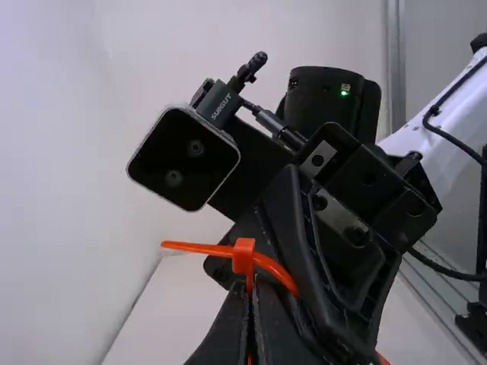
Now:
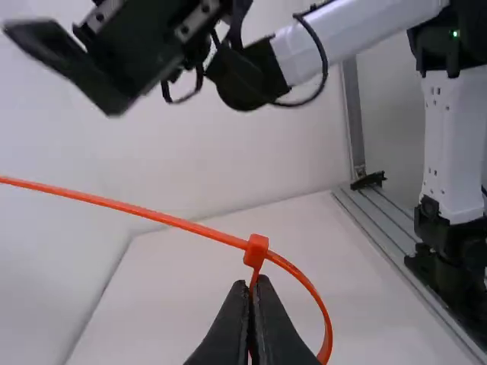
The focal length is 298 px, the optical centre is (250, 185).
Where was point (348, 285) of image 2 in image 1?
[389, 339]
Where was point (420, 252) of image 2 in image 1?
[474, 313]
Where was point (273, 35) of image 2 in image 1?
moved
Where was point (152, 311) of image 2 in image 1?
[179, 341]
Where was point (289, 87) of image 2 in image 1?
moved
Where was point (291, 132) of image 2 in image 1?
hidden
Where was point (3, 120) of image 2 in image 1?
[64, 137]
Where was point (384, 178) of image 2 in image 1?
hidden
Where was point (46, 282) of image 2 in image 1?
[80, 298]
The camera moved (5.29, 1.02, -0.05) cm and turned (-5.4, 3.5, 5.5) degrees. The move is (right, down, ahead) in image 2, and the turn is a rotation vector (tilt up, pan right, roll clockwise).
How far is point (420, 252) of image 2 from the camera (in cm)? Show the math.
Same point in image 1: (474, 313)
Lens distortion: small
Corrected for the turn = (474, 313) rotated by (5.4, -3.5, -5.5) degrees = (449, 257)
Parallax in x = 449 - 420 = 29 px
Pixels from centre = 449 - 250 = 199 px
Depth = (focal length * move right - pixels from centre * move ahead) / parallax = (298 * 5.29 - 199 * (-0.05)) / 29 = (1576.42 - (-9.95)) / 29 = 1586.37 / 29 = 54.7 cm
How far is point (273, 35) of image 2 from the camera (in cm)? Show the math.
Same point in image 1: it moved, so can't triangulate
Depth ≈ 28.5 cm
